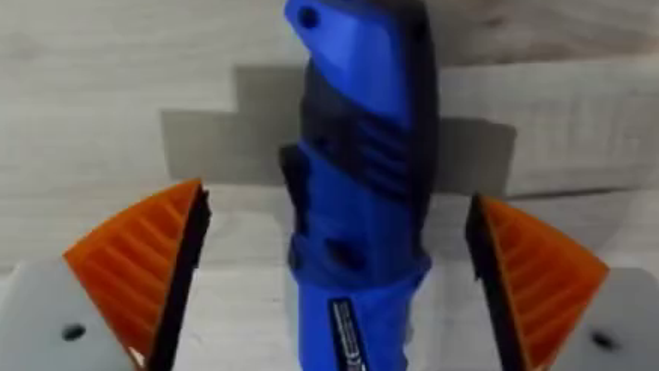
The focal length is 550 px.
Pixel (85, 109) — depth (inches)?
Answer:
8.9 inches
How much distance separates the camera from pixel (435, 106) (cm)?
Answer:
18.9 centimetres
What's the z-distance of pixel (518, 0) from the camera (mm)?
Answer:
197 millimetres
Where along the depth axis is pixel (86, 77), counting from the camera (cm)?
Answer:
21.9 centimetres
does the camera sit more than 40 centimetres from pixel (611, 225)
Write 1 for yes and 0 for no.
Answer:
0
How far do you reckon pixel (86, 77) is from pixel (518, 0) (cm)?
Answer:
16.6 centimetres
